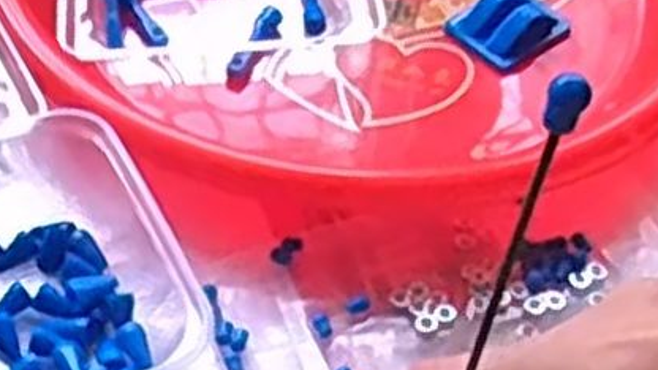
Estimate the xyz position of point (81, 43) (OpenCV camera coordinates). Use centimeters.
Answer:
(-9.3, -5.3, 45.0)

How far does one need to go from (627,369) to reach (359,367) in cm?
16.9

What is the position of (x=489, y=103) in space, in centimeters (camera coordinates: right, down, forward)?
(6.3, -3.2, 48.4)

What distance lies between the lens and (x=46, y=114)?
1.381ft

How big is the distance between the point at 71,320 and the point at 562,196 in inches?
6.89

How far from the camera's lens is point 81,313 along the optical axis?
0.391 metres

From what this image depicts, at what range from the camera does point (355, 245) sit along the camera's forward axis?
431 millimetres

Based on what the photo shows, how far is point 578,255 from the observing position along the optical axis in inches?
16.81

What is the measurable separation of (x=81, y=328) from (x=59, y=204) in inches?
2.50

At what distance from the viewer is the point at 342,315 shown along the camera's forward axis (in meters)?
0.409

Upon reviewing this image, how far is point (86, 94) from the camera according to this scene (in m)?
0.424

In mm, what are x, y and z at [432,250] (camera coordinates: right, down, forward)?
(36, 23, 427)

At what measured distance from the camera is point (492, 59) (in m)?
0.496

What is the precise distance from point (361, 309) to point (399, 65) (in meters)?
0.125

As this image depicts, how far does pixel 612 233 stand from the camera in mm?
436

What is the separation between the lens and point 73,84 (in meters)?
0.428

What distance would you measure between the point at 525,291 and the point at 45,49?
0.191 metres

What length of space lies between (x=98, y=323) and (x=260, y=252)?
0.065 meters
